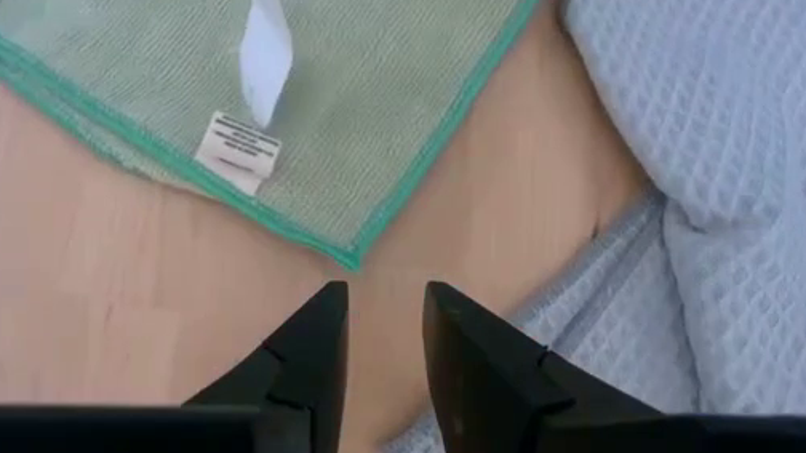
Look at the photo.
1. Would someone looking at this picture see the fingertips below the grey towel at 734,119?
yes
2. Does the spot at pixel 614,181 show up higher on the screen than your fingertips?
yes
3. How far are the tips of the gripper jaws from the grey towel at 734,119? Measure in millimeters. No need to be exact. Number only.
154
